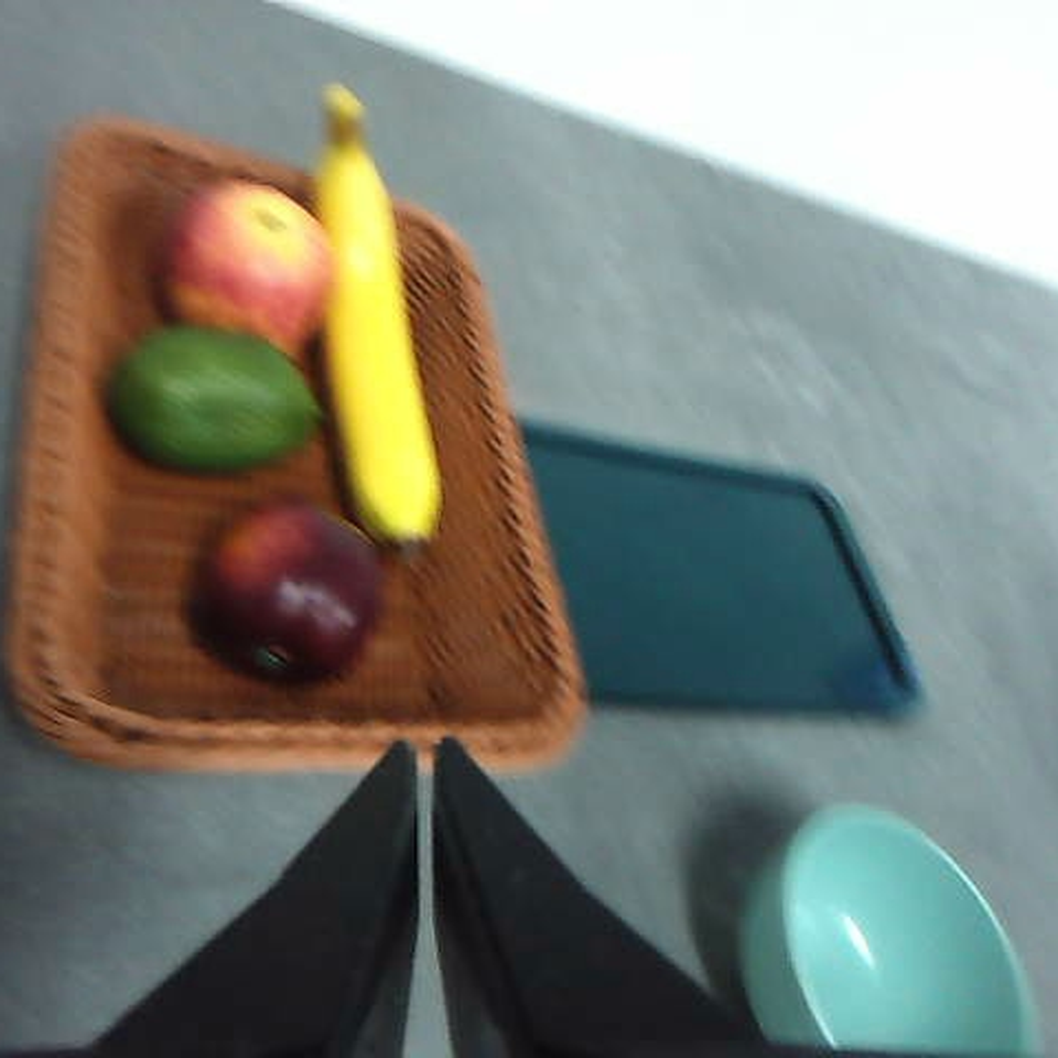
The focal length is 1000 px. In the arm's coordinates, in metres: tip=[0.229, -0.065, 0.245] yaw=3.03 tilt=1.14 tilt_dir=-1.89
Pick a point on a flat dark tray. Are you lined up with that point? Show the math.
Flat dark tray: pixel (708, 583)
Where the gripper would land if it went straight down: below the picture
Offset right in the picture ≈ 0.256 m
Offset up in the picture ≈ 0.273 m
Picture right, in the arm's axes = (cos(yaw), sin(yaw)) = (cos(3.03), sin(3.03)) = (-0.994, 0.111)
Picture up, in the arm's axes = (-sin(yaw), cos(yaw)) = (-0.111, -0.994)
Move = offset right × picture right + offset up × picture up = 0.256 × (-0.994, 0.111) + 0.273 × (-0.111, -0.994) = (-0.285, -0.243) m
Goal = tip + move = (0.229, -0.065) + (-0.285, -0.243) = (-0.056, -0.308) m
Length of the move = √((-0.285)² + (-0.243)²) = 0.375 m
Lined up (within 0.02 m)? 0.375 ≥ 0.02, so no
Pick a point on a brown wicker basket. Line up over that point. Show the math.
Brown wicker basket: pixel (104, 574)
Where the gripper would land if it went straight down: below the picture
Offset right in the picture ≈ -0.038 m
Offset up in the picture ≈ 0.170 m
Picture right, in the arm's axes = (cos(yaw), sin(yaw)) = (cos(3.03), sin(3.03)) = (-0.994, 0.111)
Picture up, in the arm's axes = (-sin(yaw), cos(yaw)) = (-0.111, -0.994)
Move = offset right × picture right + offset up × picture up = -0.038 × (-0.994, 0.111) + 0.170 × (-0.111, -0.994) = (0.019, -0.173) m
Goal = tip + move = (0.229, -0.065) + (0.019, -0.173) = (0.248, -0.238) m
Length of the move = √(0.019² + (-0.173)²) = 0.174 m
Lined up before moving (within 0.02 m)? 0.174 ≥ 0.02, so no
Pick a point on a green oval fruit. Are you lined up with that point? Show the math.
Green oval fruit: pixel (214, 397)
Where the gripper would land if it went straight down: below the picture
Offset right in the picture ≈ -0.019 m
Offset up in the picture ≈ 0.224 m
Picture right, in the arm's axes = (cos(yaw), sin(yaw)) = (cos(3.03), sin(3.03)) = (-0.994, 0.111)
Picture up, in the arm's axes = (-sin(yaw), cos(yaw)) = (-0.111, -0.994)
Move = offset right × picture right + offset up × picture up = -0.019 × (-0.994, 0.111) + 0.224 × (-0.111, -0.994) = (-0.006, -0.225) m
Goal = tip + move = (0.229, -0.065) + (-0.006, -0.225) = (0.223, -0.290) m
Length of the move = √((-0.006)² + (-0.225)²) = 0.225 m
Lined up (within 0.02 m)? 0.225 ≥ 0.02, so no
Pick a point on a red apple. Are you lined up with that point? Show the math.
Red apple: pixel (245, 258)
Where the gripper would land if it went straight down: below the picture
Offset right in the picture ≈ -0.021 m
Offset up in the picture ≈ 0.285 m
Picture right, in the arm's axes = (cos(yaw), sin(yaw)) = (cos(3.03), sin(3.03)) = (-0.994, 0.111)
Picture up, in the arm's axes = (-sin(yaw), cos(yaw)) = (-0.111, -0.994)
Move = offset right × picture right + offset up × picture up = -0.021 × (-0.994, 0.111) + 0.285 × (-0.111, -0.994) = (-0.011, -0.286) m
Goal = tip + move = (0.229, -0.065) + (-0.011, -0.286) = (0.218, -0.351) m
Length of the move = √((-0.011)² + (-0.286)²) = 0.286 m
Lined up (within 0.02 m)? 0.286 ≥ 0.02, so no
